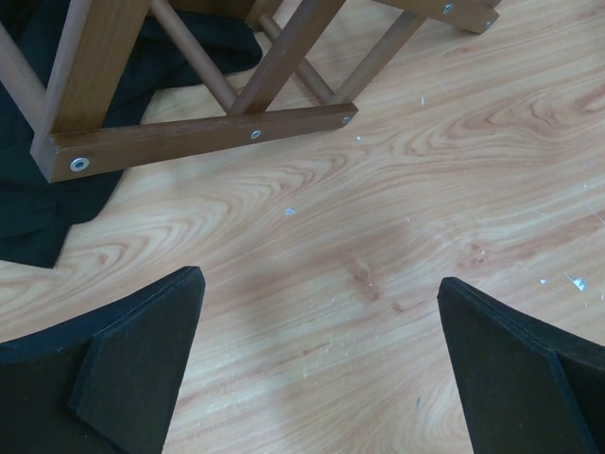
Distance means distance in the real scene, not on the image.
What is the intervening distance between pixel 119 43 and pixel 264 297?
20.9 cm

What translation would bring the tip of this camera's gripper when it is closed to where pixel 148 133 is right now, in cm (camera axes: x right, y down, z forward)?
(-7.5, -6.2, 3.6)

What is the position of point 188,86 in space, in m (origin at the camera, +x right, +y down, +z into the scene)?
(-0.095, -0.117, 0.346)

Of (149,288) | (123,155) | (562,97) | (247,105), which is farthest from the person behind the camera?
(562,97)

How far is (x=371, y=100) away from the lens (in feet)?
1.120

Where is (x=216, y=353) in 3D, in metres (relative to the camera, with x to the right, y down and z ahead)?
(-0.063, 0.093, 0.302)

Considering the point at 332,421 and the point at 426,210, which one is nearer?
the point at 332,421

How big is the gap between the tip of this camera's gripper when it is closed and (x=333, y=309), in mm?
164

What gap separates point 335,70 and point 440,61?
92 millimetres

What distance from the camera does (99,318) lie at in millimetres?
98

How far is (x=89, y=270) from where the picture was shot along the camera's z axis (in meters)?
0.317

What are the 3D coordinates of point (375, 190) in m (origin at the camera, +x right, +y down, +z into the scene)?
(0.059, -0.029, 0.325)

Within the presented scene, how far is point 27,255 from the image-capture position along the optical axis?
311mm

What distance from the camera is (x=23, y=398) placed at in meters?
0.064

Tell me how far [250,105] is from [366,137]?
13.1cm

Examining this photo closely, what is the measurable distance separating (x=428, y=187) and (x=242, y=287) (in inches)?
6.55

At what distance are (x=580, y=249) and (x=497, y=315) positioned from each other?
0.895ft

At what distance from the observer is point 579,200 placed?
12.57 inches

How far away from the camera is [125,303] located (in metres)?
0.109

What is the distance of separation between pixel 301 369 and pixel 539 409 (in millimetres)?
237

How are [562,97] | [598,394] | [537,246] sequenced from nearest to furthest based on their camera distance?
[598,394], [537,246], [562,97]

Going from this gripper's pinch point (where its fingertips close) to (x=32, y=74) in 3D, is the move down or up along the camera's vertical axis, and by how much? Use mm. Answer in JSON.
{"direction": "up", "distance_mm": 83}

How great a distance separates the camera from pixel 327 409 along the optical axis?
292 millimetres

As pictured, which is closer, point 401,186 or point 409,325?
point 409,325

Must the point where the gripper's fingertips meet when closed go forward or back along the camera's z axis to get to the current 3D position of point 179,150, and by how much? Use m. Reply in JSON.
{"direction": "forward", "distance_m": 0.058}

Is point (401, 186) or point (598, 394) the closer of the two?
point (598, 394)

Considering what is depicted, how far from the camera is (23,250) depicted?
312 millimetres
